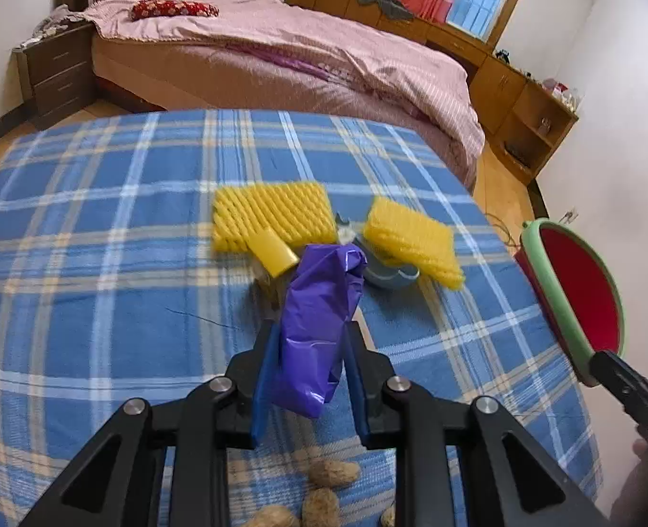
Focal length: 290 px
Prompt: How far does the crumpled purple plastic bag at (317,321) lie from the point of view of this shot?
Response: 11.8 cm

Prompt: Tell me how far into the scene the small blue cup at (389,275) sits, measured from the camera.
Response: 18.4 cm

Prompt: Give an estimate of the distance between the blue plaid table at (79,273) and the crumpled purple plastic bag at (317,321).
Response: 15.5 cm

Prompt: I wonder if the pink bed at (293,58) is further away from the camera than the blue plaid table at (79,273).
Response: yep

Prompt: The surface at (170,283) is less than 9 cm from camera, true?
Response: nope

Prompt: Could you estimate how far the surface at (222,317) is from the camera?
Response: 15.6 cm

